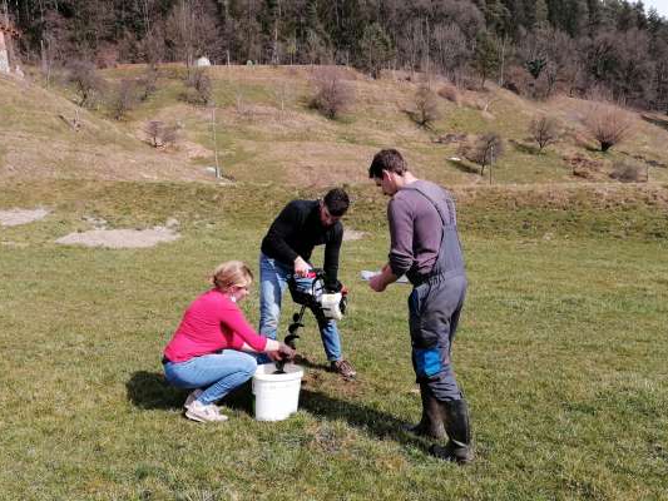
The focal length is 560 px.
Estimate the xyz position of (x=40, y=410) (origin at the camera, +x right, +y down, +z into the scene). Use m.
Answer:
(-3.38, 1.84, 6.45)

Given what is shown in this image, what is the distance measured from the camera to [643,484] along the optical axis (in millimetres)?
4858

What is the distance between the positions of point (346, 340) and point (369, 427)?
402cm

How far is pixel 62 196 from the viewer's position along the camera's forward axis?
95.1 ft

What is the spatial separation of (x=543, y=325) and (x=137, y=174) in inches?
1372

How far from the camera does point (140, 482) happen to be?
15.9ft

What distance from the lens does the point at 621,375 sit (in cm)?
781

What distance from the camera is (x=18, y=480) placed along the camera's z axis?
4884 mm

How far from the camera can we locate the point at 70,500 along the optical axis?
4576mm

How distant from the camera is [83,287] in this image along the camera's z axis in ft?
49.1

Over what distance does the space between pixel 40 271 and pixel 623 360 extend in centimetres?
1599

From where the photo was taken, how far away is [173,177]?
42831 mm

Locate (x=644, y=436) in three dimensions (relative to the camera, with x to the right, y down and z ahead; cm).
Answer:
(321, 192, 578)

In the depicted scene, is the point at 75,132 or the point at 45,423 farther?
the point at 75,132

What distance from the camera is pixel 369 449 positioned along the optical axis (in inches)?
217

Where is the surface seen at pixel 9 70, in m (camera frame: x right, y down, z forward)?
(-38.06, -21.10, 65.65)

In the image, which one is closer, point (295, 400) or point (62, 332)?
point (295, 400)

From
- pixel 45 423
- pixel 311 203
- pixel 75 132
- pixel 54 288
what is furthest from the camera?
pixel 75 132

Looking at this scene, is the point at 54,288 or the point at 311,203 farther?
the point at 54,288

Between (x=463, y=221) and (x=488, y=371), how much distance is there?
1988 cm

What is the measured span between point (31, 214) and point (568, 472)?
27730 mm

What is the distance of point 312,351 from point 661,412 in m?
4.85

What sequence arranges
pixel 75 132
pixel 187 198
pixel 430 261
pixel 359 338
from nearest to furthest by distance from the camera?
pixel 430 261 → pixel 359 338 → pixel 187 198 → pixel 75 132
